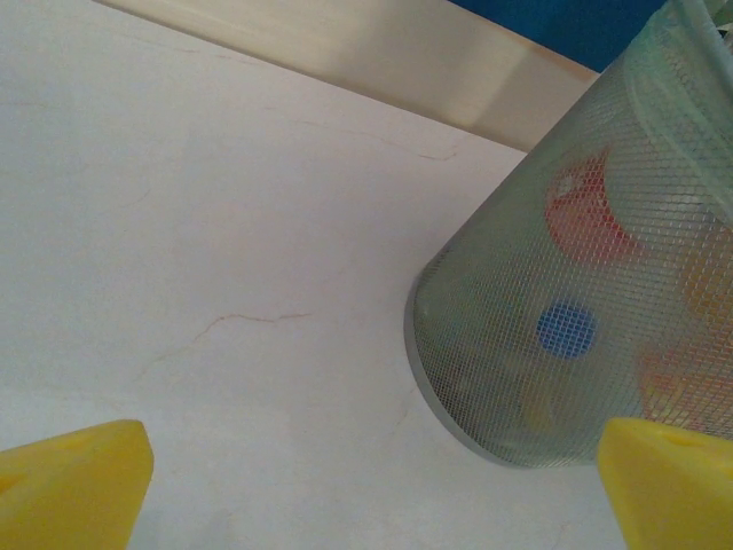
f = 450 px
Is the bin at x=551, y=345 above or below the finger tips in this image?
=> Above
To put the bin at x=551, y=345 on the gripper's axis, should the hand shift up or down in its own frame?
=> Down
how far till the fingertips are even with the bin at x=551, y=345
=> Roughly 140 millimetres
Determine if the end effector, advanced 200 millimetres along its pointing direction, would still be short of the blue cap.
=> No
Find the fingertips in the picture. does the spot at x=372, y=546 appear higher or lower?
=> Lower
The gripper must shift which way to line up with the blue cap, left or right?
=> Right
